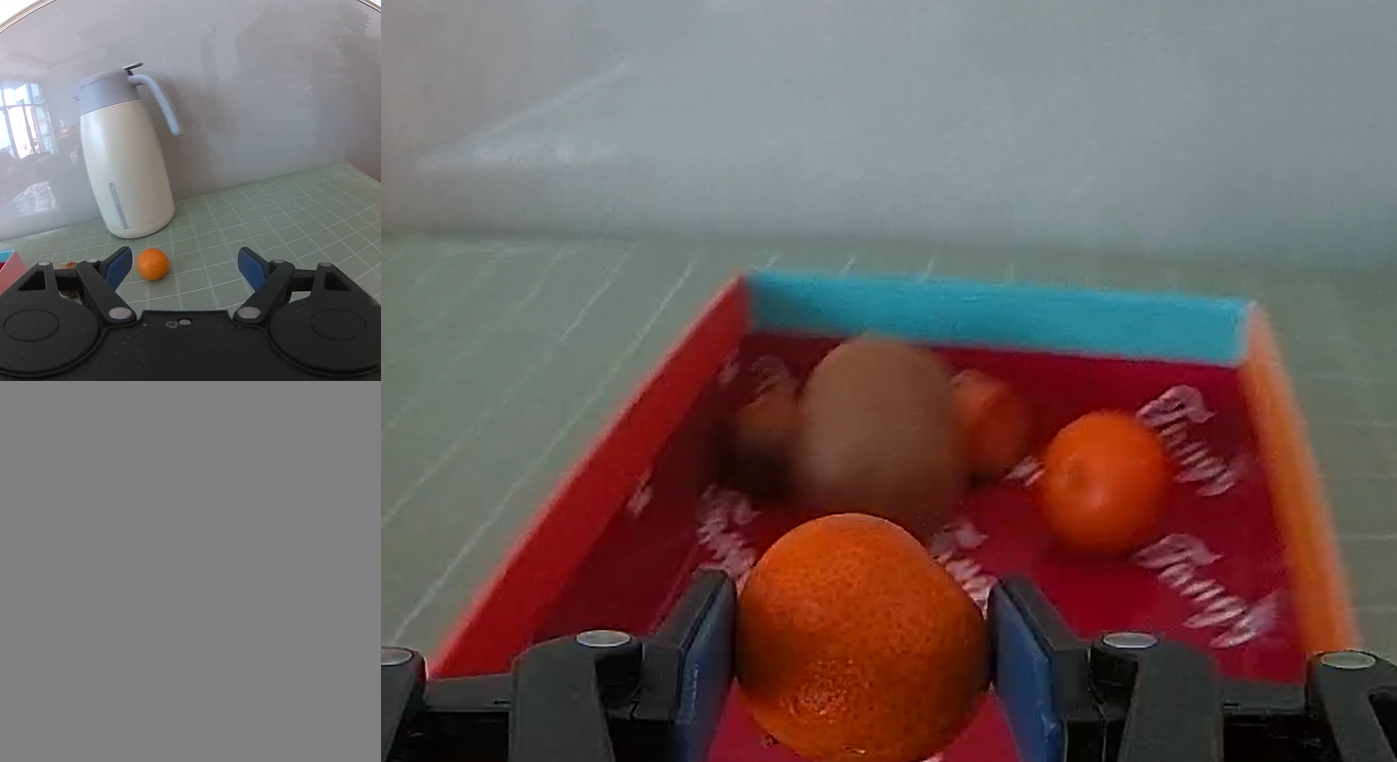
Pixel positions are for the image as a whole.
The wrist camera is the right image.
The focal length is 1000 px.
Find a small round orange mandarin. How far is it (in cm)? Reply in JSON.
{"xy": [1109, 480], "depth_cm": 25.9}
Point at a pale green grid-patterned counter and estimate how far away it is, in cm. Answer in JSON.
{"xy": [495, 342], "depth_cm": 41.2}
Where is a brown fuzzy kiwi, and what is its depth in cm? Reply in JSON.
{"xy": [876, 434], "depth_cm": 26.1}
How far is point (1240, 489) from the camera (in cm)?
28.0
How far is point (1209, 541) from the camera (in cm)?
27.6
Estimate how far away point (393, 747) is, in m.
0.076
